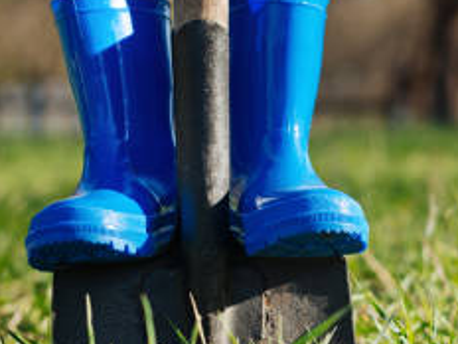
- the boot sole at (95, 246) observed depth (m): 0.788
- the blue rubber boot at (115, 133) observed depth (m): 0.868
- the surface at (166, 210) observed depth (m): 0.863
